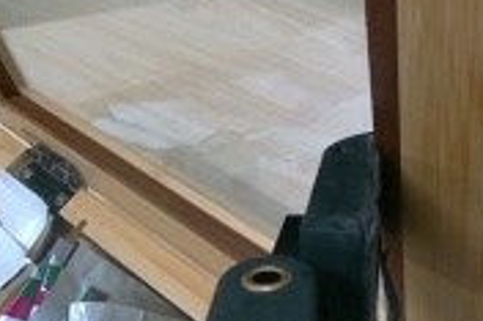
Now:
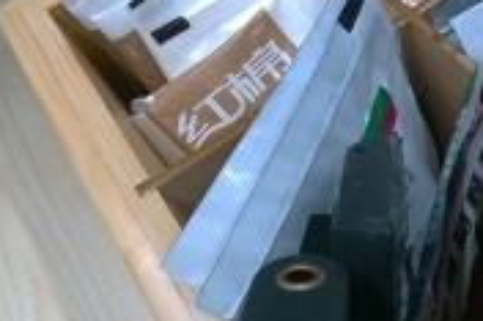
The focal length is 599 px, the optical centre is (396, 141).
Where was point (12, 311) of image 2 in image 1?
out of view
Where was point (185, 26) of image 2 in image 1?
out of view
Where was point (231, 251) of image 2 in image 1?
out of view
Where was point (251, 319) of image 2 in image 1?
on the gripper
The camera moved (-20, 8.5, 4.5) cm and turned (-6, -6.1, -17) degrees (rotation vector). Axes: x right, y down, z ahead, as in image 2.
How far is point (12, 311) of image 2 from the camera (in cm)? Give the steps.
Same point in image 1: out of view, so can't triangulate
Depth by eye ≈ 19.1 cm
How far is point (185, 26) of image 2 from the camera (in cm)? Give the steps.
Same point in image 1: out of view, so can't triangulate
Depth by eye ≈ 16.5 cm
